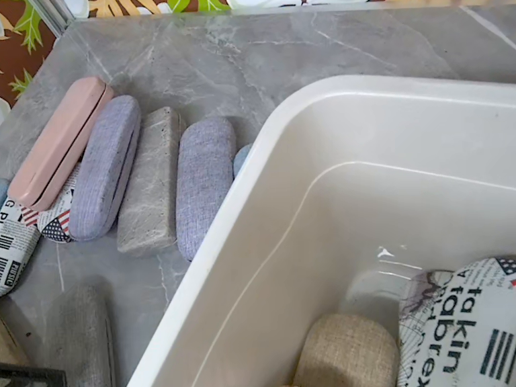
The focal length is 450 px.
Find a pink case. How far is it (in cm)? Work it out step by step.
Position in the image: (54, 156)
Opposite edges: (24, 206), (100, 80)
Size in the image = sqrt((100 - 24)^2 + (206 - 80)^2) = 147 px
Actual size ≈ 15.9 cm
Distance = focal length * actual size / size in the image = 450 * 15.9 / 147 = 48.7 cm
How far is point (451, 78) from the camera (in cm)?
43.0
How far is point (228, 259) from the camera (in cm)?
22.8
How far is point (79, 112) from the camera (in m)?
0.512
